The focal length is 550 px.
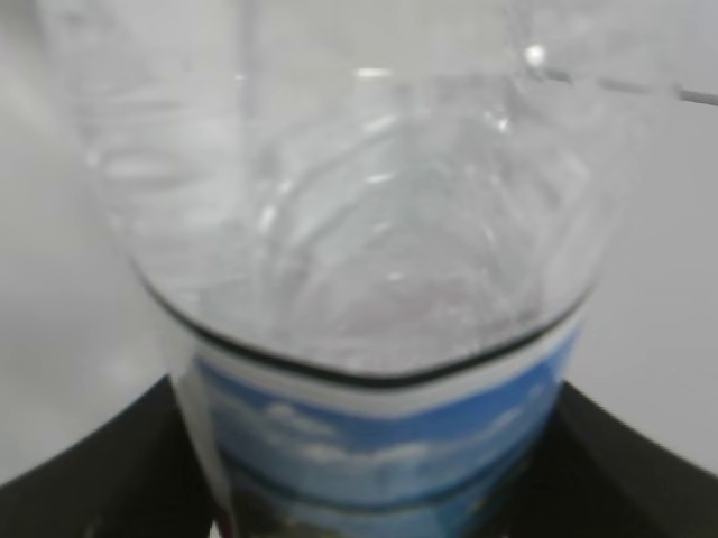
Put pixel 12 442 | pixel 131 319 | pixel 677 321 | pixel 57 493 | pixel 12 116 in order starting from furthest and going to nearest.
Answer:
pixel 677 321 → pixel 131 319 → pixel 12 442 → pixel 12 116 → pixel 57 493

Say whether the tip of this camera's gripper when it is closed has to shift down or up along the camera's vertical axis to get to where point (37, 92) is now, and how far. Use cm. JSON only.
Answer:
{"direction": "up", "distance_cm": 7.8}

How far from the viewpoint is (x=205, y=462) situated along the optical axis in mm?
93

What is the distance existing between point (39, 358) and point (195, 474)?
15.4cm

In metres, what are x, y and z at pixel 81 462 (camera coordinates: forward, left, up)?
(0.072, 0.036, -0.028)

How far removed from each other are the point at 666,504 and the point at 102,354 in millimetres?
225

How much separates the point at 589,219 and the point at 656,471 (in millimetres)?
253

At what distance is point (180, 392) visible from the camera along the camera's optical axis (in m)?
0.090

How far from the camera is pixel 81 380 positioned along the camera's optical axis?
228mm

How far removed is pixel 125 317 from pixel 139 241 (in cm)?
3.6

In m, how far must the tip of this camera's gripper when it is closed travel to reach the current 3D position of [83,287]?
0.146

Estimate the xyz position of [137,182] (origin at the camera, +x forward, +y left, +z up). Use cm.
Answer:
(23.4, 9.5, 2.8)

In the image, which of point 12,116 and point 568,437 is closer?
point 568,437

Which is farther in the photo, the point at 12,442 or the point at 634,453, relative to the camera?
the point at 12,442

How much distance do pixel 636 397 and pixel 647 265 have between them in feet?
0.231

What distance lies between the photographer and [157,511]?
0.071 meters

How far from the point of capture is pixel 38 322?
0.206 m

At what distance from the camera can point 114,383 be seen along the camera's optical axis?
9.60 inches

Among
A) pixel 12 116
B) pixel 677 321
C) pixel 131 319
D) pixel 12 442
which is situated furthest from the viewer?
pixel 677 321

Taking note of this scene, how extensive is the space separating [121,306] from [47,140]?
0.076 metres

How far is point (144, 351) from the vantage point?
0.253 metres

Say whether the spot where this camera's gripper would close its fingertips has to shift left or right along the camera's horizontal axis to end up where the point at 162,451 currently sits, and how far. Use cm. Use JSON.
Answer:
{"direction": "left", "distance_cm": 2.6}

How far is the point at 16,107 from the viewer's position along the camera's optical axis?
0.181m

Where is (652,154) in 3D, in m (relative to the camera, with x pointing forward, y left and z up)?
(0.323, -0.169, 0.055)

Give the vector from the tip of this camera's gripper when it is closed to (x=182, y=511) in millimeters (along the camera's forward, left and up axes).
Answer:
(-40, 25, -13)

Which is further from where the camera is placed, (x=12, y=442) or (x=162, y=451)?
(x=12, y=442)

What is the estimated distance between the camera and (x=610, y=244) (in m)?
0.289
